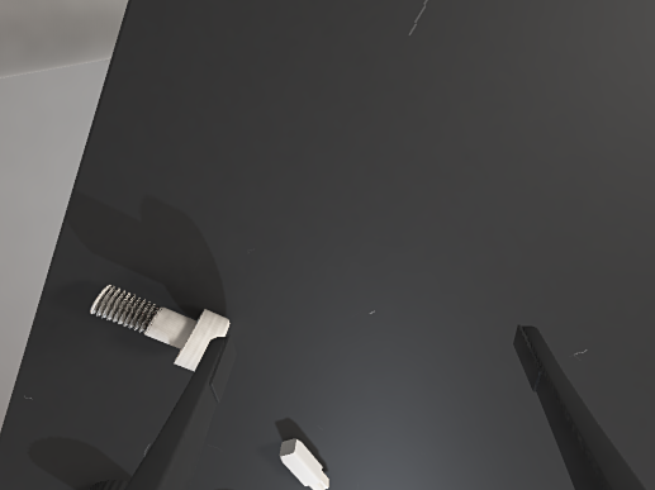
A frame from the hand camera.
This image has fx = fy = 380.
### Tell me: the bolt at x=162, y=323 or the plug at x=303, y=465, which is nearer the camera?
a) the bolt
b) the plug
a

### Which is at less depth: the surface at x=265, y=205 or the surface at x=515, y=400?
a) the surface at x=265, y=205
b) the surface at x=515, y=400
a

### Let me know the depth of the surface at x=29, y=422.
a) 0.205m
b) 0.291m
b

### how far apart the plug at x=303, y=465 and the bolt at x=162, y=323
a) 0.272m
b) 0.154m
b

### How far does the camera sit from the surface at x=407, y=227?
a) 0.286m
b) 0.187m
b

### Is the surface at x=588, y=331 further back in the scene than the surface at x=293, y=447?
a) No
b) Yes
a

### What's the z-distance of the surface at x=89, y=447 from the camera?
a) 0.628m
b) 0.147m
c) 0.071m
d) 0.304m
d

